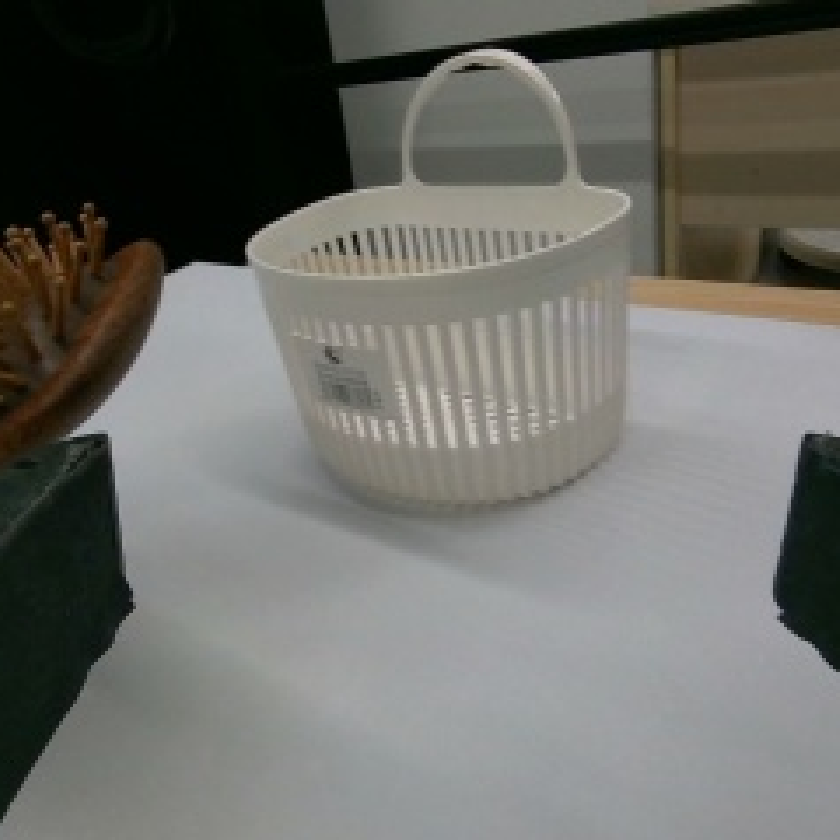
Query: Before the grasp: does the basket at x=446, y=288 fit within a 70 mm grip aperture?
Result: No.
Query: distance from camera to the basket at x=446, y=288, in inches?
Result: 9.7
